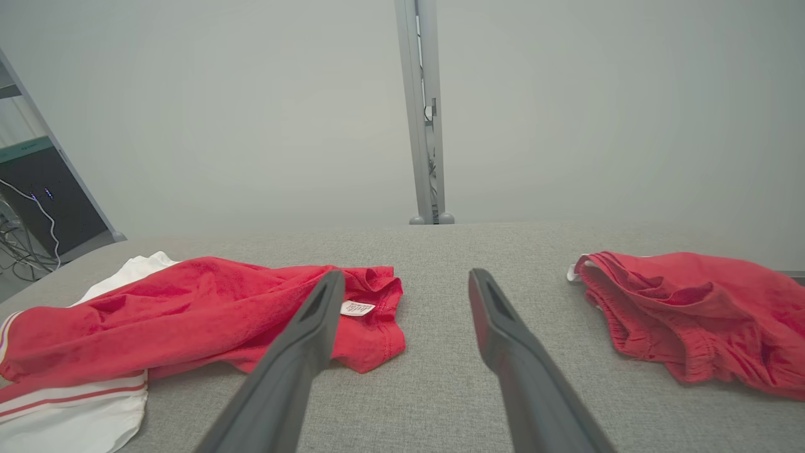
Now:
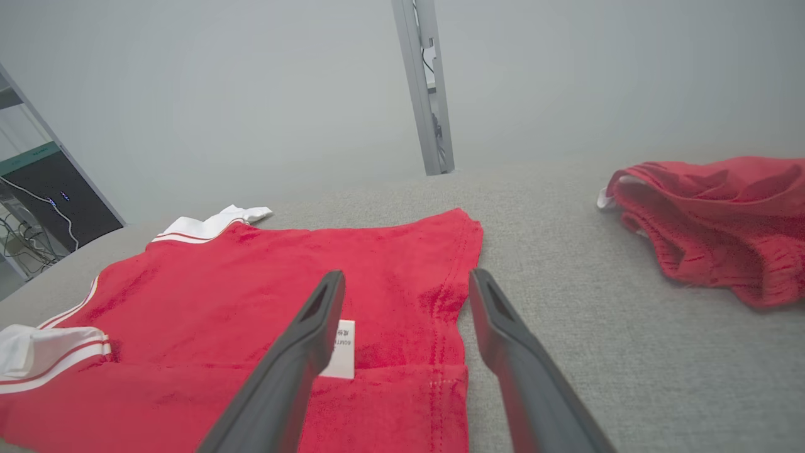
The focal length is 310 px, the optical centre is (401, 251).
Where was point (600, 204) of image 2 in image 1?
[569, 277]
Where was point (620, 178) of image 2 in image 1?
[585, 262]
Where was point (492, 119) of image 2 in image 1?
[482, 172]
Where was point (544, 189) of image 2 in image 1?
[525, 255]
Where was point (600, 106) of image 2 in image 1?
[578, 171]
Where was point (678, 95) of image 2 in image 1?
[645, 168]
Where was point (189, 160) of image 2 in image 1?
[190, 177]
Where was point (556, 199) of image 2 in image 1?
[534, 266]
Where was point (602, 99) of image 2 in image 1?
[580, 165]
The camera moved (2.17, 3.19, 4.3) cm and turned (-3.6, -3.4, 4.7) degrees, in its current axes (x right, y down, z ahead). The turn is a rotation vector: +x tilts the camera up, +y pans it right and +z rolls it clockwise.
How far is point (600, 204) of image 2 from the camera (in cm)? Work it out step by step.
In image 1: (569, 277)
Lens distortion: small
Without the rotation = (569, 277) rotated by (3.6, 3.4, -4.7) degrees = (594, 243)
Disparity in y = 243 - 204 = 39 px
Pixels from centre = 243 - 251 = -8 px
Depth = (focal length * move down - pixels from centre * move ahead) / disparity = (310 * 3.19 - (-8) * 4.3) / 39 = (988.9 - (-34.4)) / 39 = 1023.3 / 39 = 26.2 cm
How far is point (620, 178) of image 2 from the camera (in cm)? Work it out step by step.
In image 1: (585, 262)
Lens distortion: small
Without the rotation = (585, 262) rotated by (3.6, 3.4, -4.7) degrees = (611, 226)
Disparity in y = 226 - 178 = 48 px
Pixels from centre = 226 - 251 = -25 px
Depth = (focal length * move down - pixels from centre * move ahead) / disparity = (310 * 3.19 - (-25) * 4.3) / 48 = (988.9 - (-107.5)) / 48 = 1096.4 / 48 = 22.8 cm
